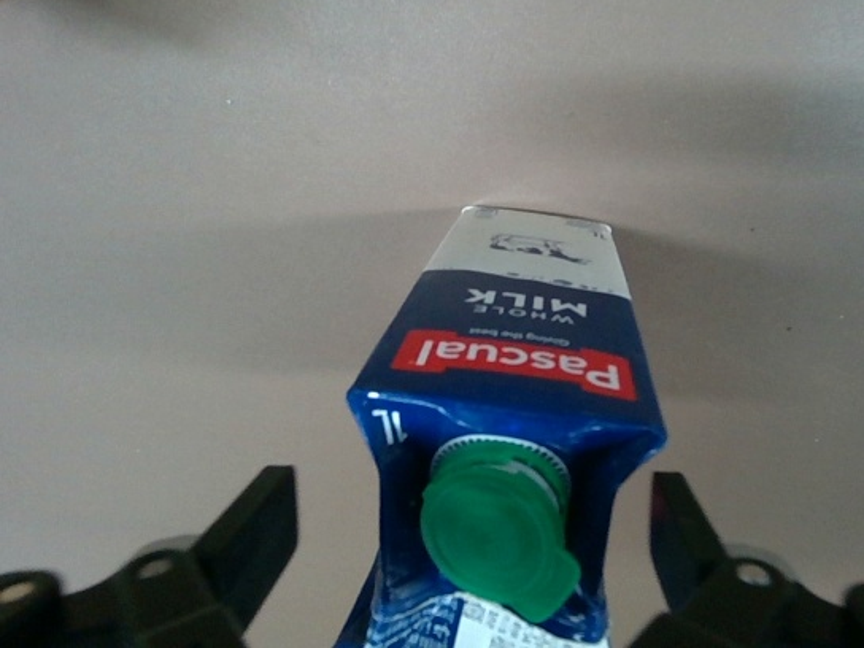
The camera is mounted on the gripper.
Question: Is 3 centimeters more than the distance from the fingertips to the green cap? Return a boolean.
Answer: False

